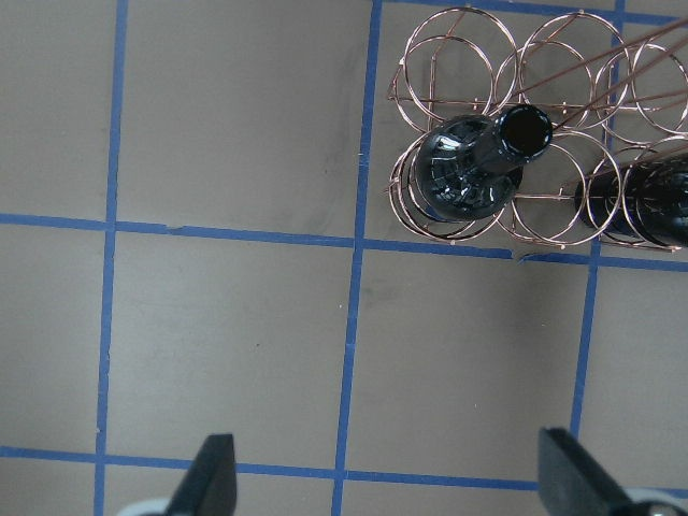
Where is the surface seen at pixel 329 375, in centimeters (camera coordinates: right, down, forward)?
(-2.1, 12.3, 50.3)

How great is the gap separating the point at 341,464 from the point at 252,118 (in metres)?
0.360

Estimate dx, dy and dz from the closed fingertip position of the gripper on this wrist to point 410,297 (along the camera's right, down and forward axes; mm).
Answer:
(49, -17, 339)

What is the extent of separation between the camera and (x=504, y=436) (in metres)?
0.511

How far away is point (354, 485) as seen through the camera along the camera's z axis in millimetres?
513

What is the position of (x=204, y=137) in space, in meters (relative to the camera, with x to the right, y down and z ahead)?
(-0.141, -0.114, 0.483)

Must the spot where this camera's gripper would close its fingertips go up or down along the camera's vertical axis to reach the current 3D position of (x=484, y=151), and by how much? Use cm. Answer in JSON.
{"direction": "up", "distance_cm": 11.5}

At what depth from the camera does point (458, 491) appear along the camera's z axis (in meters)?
0.515

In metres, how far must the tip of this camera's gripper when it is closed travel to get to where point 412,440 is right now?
0.378

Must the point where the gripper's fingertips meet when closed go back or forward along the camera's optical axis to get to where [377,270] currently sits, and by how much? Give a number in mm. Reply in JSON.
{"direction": "forward", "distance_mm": 336}

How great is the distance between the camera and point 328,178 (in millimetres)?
488

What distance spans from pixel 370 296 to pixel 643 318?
27.9 cm

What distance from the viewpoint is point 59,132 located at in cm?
48.0

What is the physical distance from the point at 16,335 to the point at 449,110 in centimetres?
48.6

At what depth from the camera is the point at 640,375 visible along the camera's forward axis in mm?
509

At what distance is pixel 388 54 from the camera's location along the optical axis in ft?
1.576

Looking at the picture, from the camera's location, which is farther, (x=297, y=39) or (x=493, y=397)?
(x=493, y=397)

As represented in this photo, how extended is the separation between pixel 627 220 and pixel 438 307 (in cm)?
18.7

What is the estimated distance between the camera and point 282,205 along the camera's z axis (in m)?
0.489

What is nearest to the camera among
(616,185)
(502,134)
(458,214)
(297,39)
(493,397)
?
(502,134)

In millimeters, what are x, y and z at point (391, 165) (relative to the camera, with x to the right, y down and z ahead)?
(41, -88, 488)

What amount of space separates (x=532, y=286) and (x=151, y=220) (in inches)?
15.16

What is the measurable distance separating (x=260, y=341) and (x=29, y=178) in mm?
276

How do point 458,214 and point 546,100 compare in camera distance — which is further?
point 546,100

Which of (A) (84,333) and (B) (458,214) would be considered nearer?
(B) (458,214)

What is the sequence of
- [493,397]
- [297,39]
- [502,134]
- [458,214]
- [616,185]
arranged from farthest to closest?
[493,397] > [297,39] > [616,185] > [458,214] > [502,134]

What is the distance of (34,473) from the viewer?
1.661 ft
